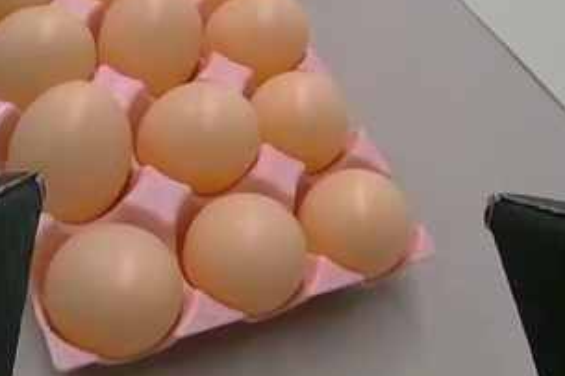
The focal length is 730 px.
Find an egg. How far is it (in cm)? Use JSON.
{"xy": [110, 291], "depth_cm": 19.9}
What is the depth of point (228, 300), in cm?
21.7
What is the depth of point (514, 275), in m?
0.097
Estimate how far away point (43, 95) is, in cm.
23.8
